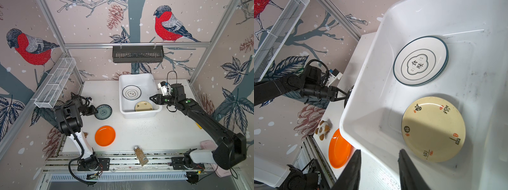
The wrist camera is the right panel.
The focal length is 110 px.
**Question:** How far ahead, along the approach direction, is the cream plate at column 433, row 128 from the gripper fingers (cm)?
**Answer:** Roughly 14.7 cm

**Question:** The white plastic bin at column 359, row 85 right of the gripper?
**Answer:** No

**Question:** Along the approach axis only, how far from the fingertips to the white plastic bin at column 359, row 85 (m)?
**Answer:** Roughly 0.240 m

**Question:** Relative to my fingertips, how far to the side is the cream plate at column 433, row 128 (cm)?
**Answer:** Right 14.1 cm

